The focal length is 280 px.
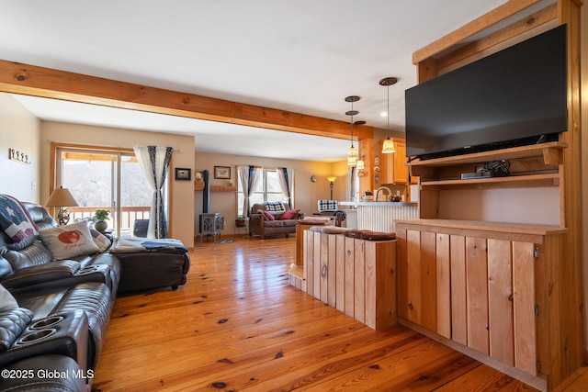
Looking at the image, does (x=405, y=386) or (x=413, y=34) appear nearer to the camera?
(x=405, y=386)

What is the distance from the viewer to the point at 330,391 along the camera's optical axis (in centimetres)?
148

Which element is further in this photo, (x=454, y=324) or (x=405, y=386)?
(x=454, y=324)

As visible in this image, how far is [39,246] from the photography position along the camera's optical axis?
242 cm

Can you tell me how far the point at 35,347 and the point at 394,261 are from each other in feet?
7.09

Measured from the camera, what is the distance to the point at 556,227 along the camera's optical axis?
1592 mm

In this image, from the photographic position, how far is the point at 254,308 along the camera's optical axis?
8.54 ft

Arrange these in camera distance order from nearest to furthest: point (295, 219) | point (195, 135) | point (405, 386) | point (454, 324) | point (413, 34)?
point (405, 386) < point (454, 324) < point (413, 34) < point (195, 135) < point (295, 219)

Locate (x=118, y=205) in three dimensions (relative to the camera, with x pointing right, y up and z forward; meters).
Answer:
(-3.38, -0.18, 5.32)

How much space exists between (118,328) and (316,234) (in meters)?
1.89

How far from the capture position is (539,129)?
1606 mm

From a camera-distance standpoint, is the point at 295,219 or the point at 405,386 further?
the point at 295,219

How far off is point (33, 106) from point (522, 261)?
5.65 meters

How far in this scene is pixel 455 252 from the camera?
185 cm

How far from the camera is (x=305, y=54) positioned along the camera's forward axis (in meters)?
2.54

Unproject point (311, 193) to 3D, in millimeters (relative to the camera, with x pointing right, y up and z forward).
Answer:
(623, 96, 9609)

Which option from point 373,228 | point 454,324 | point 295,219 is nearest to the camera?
point 454,324

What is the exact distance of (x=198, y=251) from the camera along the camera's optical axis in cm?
569

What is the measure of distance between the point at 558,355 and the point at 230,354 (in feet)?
6.17

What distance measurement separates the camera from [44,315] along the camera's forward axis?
57.2 inches

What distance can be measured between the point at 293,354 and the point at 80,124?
5.34m

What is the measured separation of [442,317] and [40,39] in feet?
12.6

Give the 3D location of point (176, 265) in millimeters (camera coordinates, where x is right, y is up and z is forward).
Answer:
(-1336, -797, 3154)
